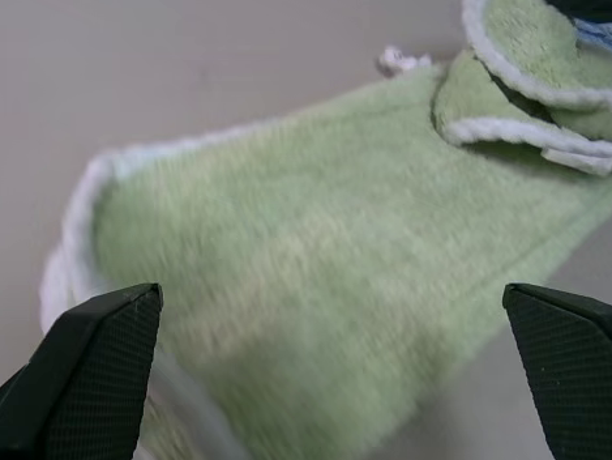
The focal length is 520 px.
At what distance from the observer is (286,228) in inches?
6.19

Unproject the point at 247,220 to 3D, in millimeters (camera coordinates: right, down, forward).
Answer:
(-18, -3, 154)

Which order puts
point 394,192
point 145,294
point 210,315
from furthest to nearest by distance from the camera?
point 394,192, point 210,315, point 145,294

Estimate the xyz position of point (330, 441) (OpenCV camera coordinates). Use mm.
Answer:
(6, 51, 121)

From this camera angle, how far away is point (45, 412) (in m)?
0.057

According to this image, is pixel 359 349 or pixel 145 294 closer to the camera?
pixel 145 294

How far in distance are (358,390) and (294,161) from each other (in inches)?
3.26

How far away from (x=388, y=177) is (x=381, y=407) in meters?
0.091

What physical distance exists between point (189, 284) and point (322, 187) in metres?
0.062

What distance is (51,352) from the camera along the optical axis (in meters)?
0.066

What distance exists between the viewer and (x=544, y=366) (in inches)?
3.61

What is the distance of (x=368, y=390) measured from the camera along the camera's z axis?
131mm

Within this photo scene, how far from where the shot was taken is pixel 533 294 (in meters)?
0.099

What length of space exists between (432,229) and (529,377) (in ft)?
0.285

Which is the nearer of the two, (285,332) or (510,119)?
(285,332)

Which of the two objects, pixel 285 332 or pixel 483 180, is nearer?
pixel 285 332

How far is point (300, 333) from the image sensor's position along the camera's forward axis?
135mm

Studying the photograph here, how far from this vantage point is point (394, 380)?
13.5cm

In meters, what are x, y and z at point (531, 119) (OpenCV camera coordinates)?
(0.092, -0.045, 0.218)

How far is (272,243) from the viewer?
15.2cm

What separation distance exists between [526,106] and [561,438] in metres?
0.175

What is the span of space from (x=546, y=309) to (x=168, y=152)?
115mm

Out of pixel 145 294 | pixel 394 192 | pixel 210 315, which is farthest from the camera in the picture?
pixel 394 192
